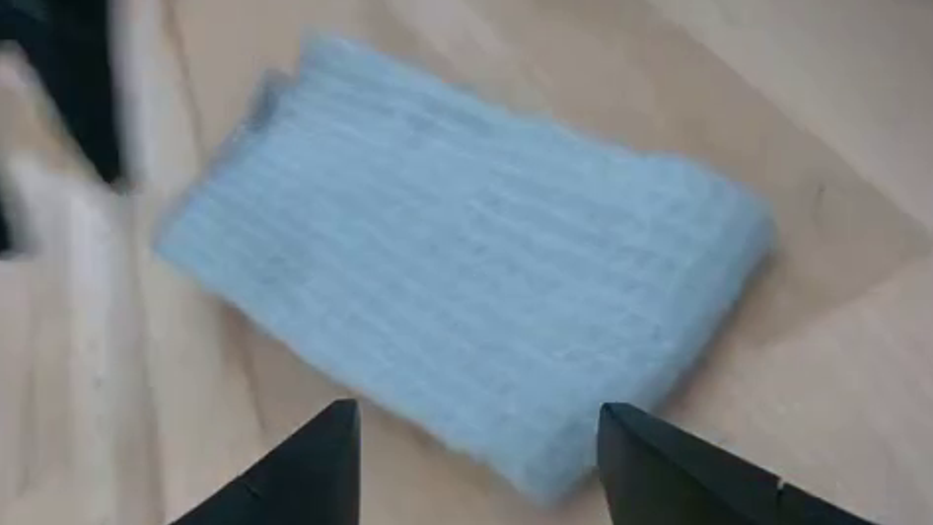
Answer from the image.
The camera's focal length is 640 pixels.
lateral gap from the fingertips to the pale grey cloth at (494, 263) = Right 0.9 cm
the pale grey cloth at (494, 263) vertical offset from gripper line, tool frame = Up 0.4 cm
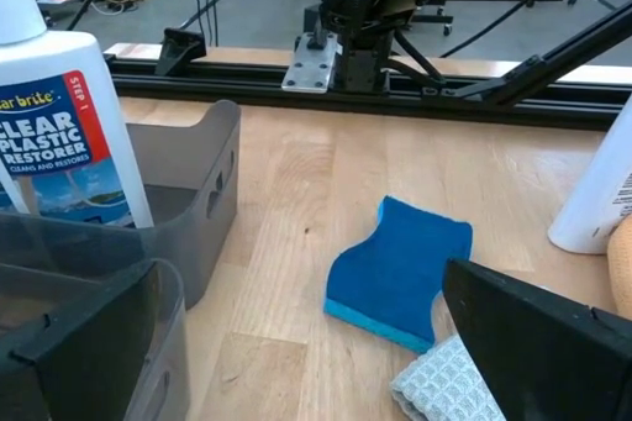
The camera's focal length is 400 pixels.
lateral gap from the fingertips to the white bottle at (27, 75) = Left 11.1 cm
the white bottle at (27, 75) vertical offset from gripper line, tool frame = Up 4.9 cm
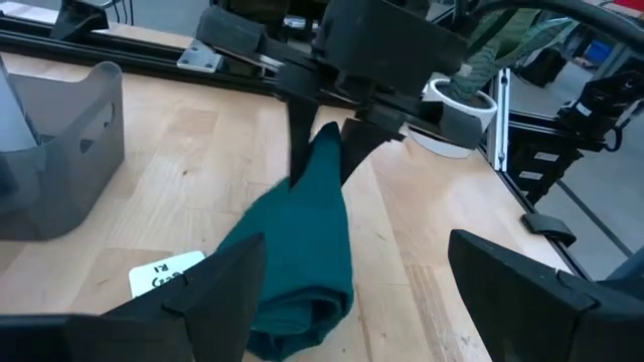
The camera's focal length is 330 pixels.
lateral gap from the fingertips to the small white tag at (151, 275) = Left 12.9 cm
the small white tag at (151, 275) vertical offset from gripper line, tool frame = Down 7.9 cm
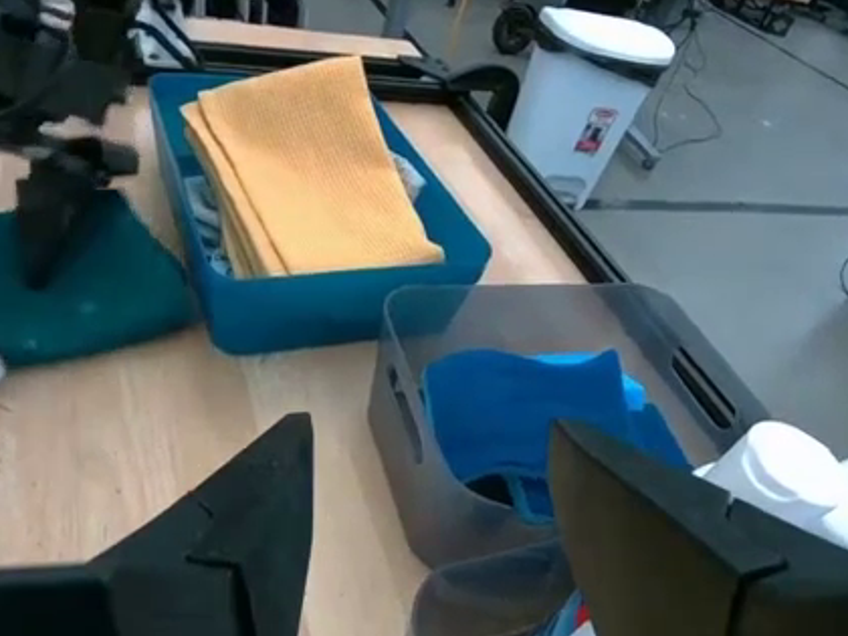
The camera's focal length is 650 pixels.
lateral gap from the fingertips to the dark teal cloth at (114, 299) = Left 17.1 cm
